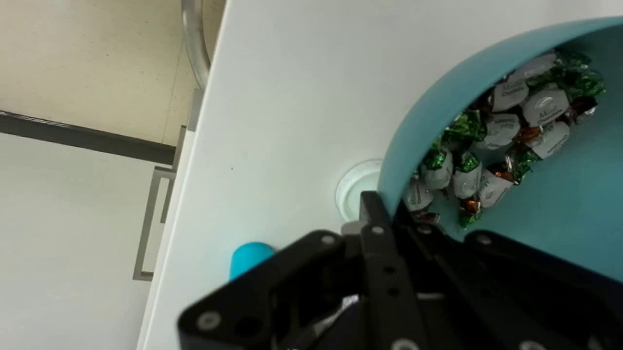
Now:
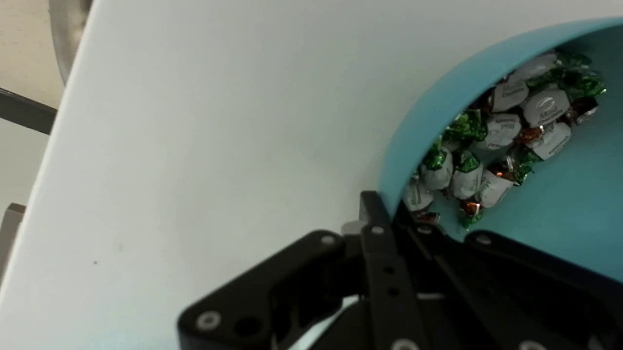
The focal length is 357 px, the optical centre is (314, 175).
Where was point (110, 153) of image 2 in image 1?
[236, 88]
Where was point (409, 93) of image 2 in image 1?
[395, 20]
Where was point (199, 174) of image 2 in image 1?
[284, 94]
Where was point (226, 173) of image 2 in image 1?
[298, 92]
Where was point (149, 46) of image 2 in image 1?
[254, 20]
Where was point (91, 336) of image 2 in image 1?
[227, 230]
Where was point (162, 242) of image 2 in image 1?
[266, 147]
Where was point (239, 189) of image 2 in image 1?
[307, 102]
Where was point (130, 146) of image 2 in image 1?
[246, 82]
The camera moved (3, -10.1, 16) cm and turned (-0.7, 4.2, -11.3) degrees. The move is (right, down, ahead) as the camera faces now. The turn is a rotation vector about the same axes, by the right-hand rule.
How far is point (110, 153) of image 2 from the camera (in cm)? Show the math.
Same point in image 1: (236, 88)
Lens distortion: small
Without the rotation = (236, 88) rotated by (0.7, -4.2, 11.3) degrees = (228, 65)
Disparity in x = 228 - 110 = 118 px
Pixels from centre = 228 - 314 = -86 px
Depth = (focal length * move right - pixels from centre * move ahead) / disparity = (357 * 3 - (-86) * 16) / 118 = (1071 - (-1376)) / 118 = 2447 / 118 = 20.7 cm
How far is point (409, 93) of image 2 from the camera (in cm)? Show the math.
Same point in image 1: (395, 20)
Lens distortion: small
Without the rotation = (395, 20) rotated by (0.7, -4.2, 11.3) degrees = (397, 34)
Disparity in y = 34 - 93 = -59 px
Pixels from centre = 34 - 175 = -141 px
Depth = (focal length * move down - pixels from centre * move ahead) / disparity = (357 * (-10.1) - (-141) * 16) / (-59) = (-3605.7 - (-2256)) / (-59) = -1349.7 / (-59) = 22.9 cm
